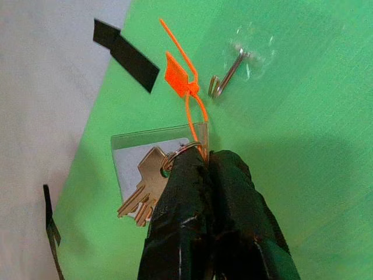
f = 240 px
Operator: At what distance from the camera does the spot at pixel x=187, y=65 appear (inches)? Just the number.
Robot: 5.1
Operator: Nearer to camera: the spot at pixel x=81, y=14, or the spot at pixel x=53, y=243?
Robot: spot at pixel x=81, y=14
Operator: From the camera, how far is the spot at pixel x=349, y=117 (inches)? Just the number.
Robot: 3.5
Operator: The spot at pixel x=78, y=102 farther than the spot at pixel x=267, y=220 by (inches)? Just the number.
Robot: 5.7
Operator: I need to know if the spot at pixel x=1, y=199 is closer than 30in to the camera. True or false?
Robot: True.
